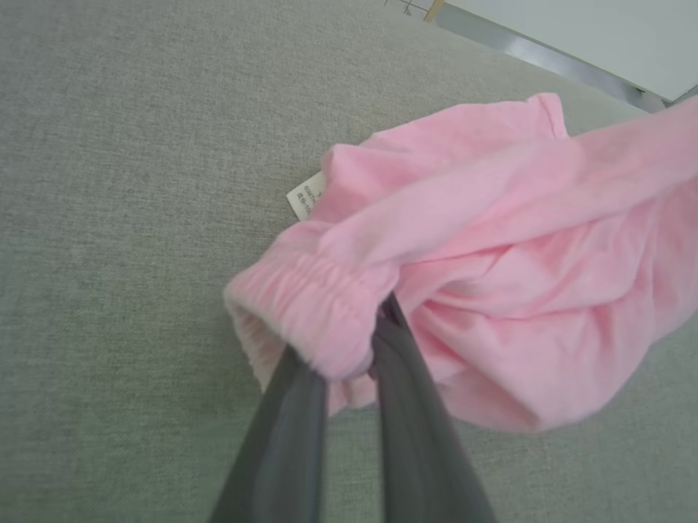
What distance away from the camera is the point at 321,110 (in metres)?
0.195

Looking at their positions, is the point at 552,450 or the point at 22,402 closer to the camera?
the point at 22,402

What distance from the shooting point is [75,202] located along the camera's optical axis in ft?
0.426

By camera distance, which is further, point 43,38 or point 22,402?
point 43,38

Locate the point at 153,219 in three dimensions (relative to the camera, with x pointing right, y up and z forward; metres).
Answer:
(-0.079, 0.017, 0.139)

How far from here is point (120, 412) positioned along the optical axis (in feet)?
0.379

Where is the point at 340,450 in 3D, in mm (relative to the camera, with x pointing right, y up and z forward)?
(-3, -74, 140)

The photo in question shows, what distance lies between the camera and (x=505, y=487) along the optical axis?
0.164 meters

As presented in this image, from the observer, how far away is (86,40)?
0.156m

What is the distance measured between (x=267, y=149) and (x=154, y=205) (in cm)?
5.9

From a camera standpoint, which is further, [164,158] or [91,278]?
[164,158]

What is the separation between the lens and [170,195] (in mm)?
145

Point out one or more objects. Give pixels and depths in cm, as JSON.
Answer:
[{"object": "white label", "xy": [304, 195], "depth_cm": 17.0}]

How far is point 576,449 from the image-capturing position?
18.7 centimetres

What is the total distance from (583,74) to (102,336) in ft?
4.887

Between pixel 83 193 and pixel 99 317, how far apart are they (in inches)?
1.98

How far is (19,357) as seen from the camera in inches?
4.29

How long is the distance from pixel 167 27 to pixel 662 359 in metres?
0.366
